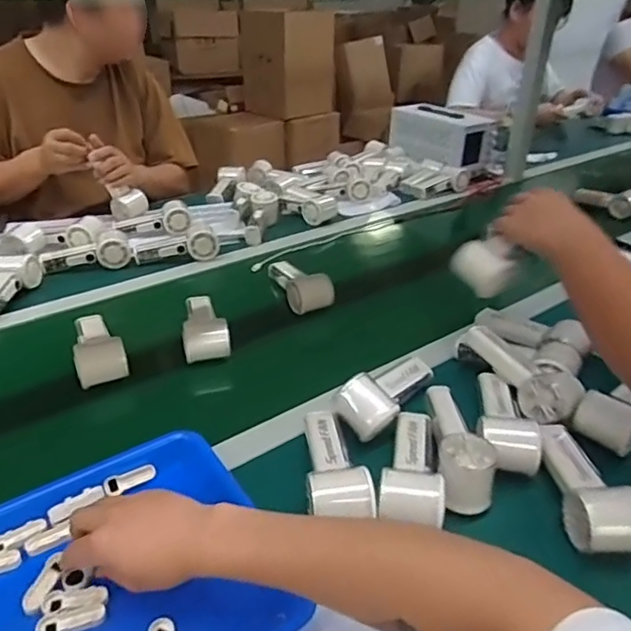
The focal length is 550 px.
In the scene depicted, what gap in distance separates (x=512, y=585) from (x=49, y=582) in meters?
0.370

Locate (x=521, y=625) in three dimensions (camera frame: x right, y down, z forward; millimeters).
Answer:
(118, 177, 318)

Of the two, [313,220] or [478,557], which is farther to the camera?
[313,220]

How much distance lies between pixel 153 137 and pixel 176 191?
0.468 feet

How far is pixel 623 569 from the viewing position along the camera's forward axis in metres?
0.544

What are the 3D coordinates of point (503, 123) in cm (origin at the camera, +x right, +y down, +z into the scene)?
(52.9, -54.1, 154.1)

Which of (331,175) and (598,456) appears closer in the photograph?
(598,456)

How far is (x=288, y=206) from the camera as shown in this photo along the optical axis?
1.218 meters

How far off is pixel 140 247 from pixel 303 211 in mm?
351

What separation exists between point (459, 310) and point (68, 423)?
0.568 meters

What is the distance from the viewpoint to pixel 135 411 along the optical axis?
722 mm

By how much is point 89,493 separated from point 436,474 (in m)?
0.339

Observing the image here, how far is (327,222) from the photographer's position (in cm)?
118.5

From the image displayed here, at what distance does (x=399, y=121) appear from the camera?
1.479 meters

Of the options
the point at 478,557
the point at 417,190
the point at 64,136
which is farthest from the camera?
the point at 417,190

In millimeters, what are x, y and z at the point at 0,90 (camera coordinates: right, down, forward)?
(-669, -478, 1143)

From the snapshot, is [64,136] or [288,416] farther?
[64,136]

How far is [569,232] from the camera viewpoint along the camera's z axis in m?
0.562

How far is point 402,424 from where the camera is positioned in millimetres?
612

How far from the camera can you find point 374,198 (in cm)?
128.8

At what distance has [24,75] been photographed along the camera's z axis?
1.147m

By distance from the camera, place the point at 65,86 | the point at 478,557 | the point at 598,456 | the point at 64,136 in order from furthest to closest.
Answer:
the point at 65,86 > the point at 64,136 > the point at 598,456 > the point at 478,557

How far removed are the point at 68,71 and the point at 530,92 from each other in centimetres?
106.7
